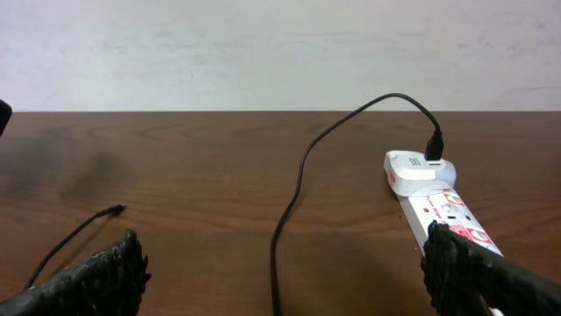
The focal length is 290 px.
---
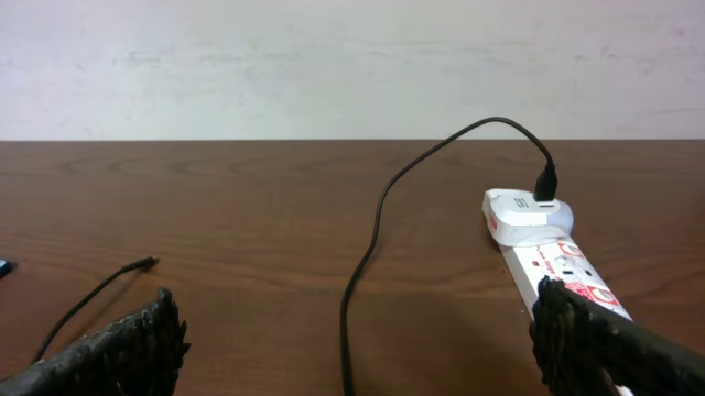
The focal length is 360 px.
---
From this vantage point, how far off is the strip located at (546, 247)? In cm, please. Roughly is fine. Approx. 32 centimeters.
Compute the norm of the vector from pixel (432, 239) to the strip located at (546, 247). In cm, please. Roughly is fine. Approx. 11 centimeters.
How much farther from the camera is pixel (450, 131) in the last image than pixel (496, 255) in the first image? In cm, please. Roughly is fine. 53 centimeters.
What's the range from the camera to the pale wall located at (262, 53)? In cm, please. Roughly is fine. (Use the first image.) Approx. 56 centimeters.
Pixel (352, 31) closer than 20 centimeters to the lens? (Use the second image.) No.
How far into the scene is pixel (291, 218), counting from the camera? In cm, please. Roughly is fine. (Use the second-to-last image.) Approx. 34 centimeters.
